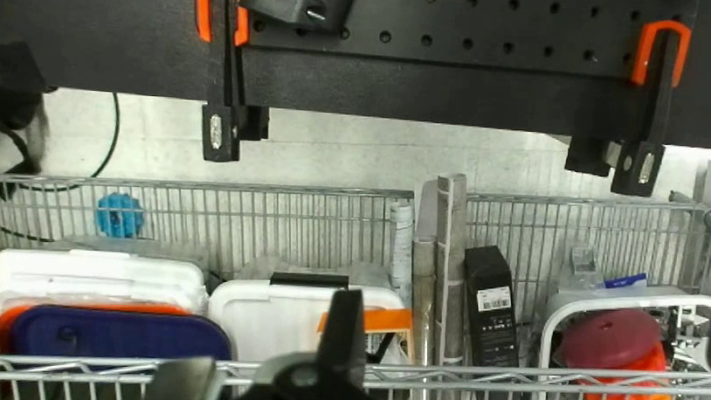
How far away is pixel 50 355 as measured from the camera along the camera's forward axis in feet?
3.12

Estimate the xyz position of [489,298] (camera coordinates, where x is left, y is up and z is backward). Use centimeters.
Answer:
(-21.2, -15.5, -99.1)

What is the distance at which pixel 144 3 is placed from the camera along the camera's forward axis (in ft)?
1.36

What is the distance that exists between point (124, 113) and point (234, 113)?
0.90 m

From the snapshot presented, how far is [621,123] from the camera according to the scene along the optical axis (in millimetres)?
415

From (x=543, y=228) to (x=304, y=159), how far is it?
1.501 ft

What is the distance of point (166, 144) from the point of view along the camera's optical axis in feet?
4.04

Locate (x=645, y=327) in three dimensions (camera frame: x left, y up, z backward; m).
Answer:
(-0.445, -0.195, -0.934)

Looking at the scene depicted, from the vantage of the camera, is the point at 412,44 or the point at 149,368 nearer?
the point at 412,44

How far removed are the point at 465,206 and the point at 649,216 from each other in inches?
13.54

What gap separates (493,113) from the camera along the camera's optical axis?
1.385 feet

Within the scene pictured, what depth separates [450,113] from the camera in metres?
0.42

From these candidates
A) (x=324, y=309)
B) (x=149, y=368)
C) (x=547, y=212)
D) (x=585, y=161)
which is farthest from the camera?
(x=547, y=212)

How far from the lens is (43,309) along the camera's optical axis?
0.94 metres

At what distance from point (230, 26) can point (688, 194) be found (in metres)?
1.06

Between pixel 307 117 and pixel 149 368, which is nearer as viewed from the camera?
pixel 149 368

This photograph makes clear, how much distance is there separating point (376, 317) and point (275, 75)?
22.34 inches

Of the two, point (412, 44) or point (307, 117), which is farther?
point (307, 117)

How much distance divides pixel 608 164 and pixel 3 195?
3.777ft

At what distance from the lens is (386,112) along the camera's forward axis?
428mm

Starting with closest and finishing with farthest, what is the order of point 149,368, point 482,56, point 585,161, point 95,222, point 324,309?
point 482,56
point 585,161
point 149,368
point 324,309
point 95,222

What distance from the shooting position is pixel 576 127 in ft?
1.38

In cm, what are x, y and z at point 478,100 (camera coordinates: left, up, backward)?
(-8.1, 6.5, -41.9)
